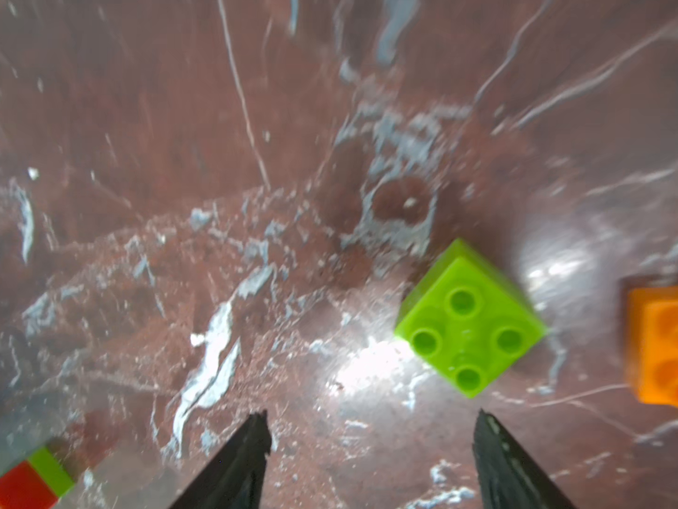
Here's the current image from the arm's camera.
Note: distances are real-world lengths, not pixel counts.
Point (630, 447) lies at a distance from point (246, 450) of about 12.9 cm.
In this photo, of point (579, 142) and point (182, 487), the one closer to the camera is point (579, 142).
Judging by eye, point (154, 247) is 14.6 cm from the camera.
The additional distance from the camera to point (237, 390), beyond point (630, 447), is 5.2 cm.
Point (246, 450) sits 8.3 cm from the camera.
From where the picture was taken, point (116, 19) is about 12.0 cm away.
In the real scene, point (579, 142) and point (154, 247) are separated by 16.3 cm, point to point.
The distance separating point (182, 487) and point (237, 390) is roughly 8.4 cm.
